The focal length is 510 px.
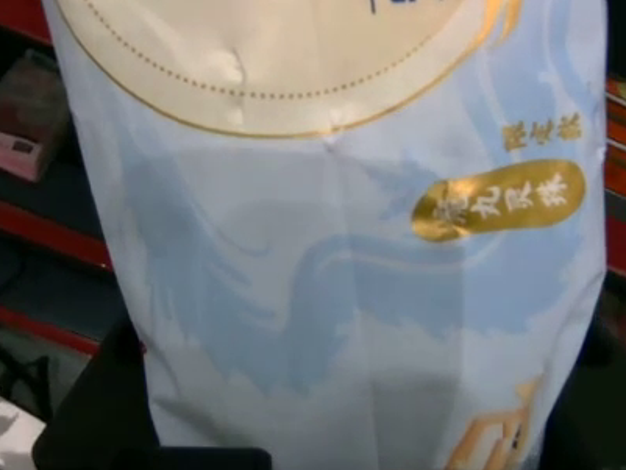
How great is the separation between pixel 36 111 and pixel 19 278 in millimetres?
473

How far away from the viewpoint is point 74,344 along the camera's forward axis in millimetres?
1088

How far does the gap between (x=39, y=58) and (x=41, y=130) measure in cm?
14.0

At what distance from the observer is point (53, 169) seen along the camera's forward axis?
2.533 feet

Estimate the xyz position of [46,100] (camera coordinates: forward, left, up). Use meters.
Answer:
(0.776, 0.413, 0.207)

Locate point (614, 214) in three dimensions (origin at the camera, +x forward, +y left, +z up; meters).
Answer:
(0.414, -0.240, 0.016)

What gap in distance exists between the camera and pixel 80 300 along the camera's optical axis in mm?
1096

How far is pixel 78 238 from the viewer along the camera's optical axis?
751mm

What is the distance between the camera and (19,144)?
0.74m

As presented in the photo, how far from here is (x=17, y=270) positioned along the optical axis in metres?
1.08

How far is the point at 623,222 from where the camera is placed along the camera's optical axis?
0.42 meters

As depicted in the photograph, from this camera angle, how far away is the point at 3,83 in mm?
773

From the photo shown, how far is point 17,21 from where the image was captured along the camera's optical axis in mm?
389

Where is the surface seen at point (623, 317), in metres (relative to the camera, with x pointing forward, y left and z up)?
(0.881, -0.525, -0.141)
